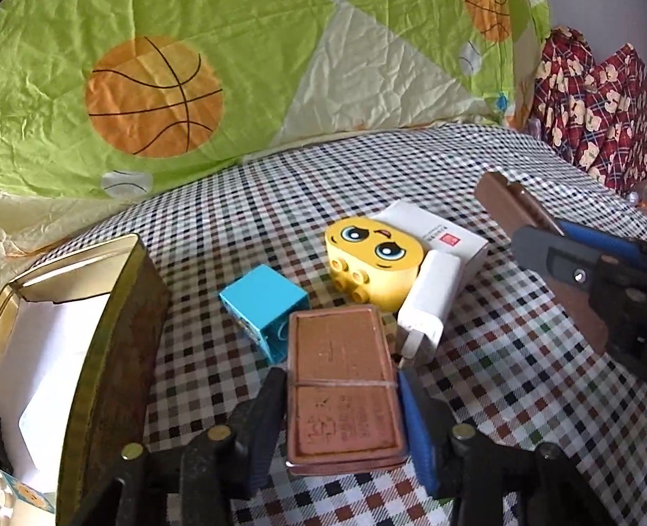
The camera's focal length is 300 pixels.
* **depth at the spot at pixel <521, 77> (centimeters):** 48
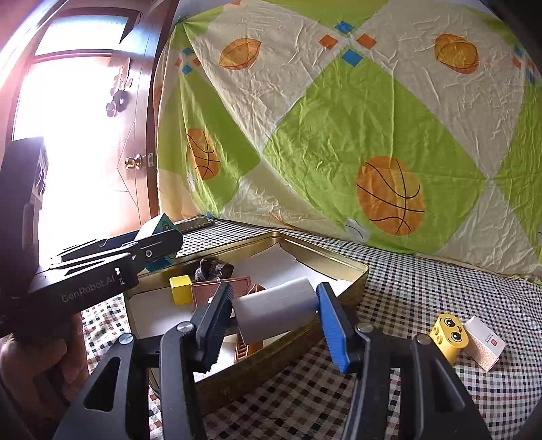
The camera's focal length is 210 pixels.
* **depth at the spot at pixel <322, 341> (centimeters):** 21
